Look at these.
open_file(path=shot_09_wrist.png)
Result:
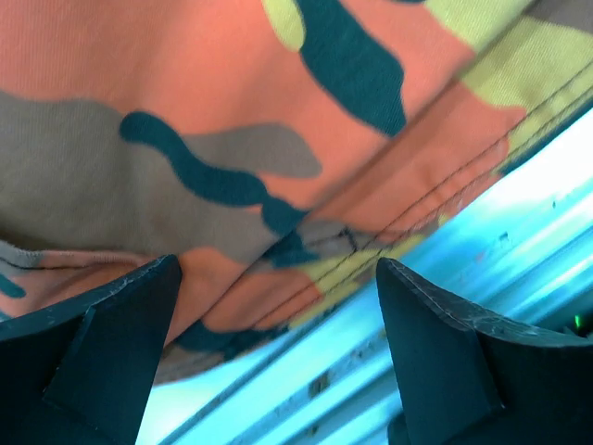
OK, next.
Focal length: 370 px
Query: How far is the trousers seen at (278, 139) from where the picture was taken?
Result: about 13.1 centimeters
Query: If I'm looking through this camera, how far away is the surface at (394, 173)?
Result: about 13.9 centimeters
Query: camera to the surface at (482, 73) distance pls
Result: about 12.9 centimeters
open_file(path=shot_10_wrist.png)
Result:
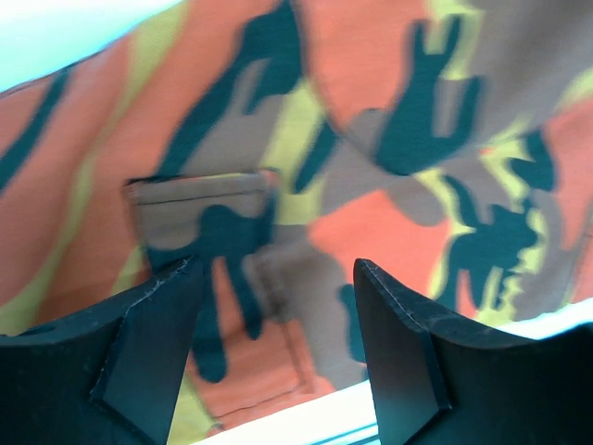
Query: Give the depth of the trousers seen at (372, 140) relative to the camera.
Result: about 16.5 centimeters
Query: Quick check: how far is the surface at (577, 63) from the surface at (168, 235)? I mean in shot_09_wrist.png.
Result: about 16.0 centimeters
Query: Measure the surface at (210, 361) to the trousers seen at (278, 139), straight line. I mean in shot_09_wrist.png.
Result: about 10.8 centimeters
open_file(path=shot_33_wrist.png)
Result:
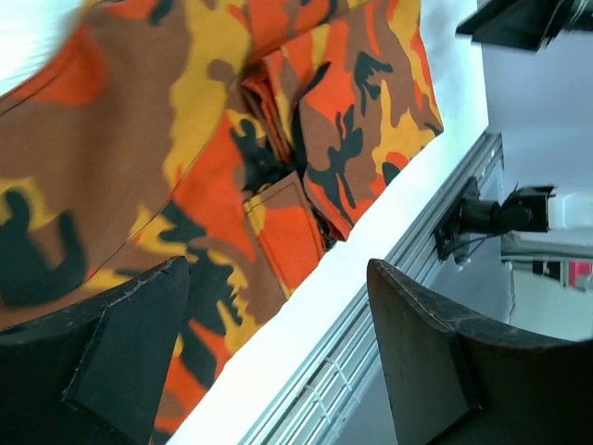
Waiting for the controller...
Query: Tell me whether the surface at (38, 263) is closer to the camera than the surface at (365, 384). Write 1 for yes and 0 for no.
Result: 1
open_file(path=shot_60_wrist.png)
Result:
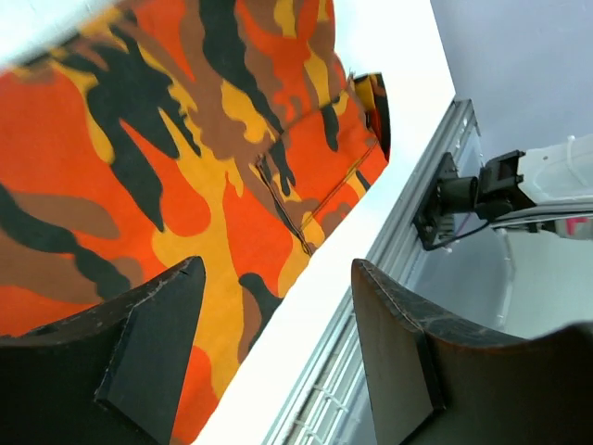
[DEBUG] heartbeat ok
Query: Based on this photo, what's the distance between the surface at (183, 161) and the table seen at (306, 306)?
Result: about 20.9 centimeters
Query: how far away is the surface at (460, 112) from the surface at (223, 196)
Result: about 67.4 centimeters
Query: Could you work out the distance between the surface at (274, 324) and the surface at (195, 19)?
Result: about 26.1 centimeters
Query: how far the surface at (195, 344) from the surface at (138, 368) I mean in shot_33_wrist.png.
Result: about 17.2 centimeters
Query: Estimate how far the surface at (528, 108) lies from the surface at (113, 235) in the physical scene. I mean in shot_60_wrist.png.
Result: about 84.3 centimeters
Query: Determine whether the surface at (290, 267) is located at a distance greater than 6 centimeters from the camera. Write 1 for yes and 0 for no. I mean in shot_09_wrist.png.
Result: 1
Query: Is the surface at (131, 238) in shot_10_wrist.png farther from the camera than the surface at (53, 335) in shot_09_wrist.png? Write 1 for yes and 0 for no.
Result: 1
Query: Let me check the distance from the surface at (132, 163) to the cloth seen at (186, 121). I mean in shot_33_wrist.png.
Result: about 5.0 centimeters
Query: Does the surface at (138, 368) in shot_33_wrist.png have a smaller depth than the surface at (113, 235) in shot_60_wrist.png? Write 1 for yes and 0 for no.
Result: 1
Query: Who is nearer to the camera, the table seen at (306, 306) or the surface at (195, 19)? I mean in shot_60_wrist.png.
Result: the surface at (195, 19)
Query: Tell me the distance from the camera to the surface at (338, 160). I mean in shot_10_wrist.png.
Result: about 16.3 centimeters
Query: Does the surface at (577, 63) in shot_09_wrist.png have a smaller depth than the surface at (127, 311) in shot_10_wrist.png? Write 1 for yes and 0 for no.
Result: 0
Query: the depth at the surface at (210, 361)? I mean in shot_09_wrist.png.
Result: about 17.0 centimeters
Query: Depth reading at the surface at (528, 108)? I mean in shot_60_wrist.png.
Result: about 74.7 centimeters
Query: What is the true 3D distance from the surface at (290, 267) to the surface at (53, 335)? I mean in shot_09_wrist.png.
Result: about 8.7 centimeters
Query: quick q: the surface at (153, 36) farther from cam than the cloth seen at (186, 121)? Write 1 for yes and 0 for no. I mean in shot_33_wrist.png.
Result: 0
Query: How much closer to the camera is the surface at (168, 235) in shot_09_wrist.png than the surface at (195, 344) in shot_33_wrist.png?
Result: 12.3 centimeters
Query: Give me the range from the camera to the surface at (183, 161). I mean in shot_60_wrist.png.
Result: about 24.0 centimeters
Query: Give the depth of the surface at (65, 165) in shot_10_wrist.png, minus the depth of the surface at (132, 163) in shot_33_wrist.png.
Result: -8.1 centimeters
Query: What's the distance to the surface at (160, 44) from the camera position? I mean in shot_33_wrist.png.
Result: about 20.3 centimeters
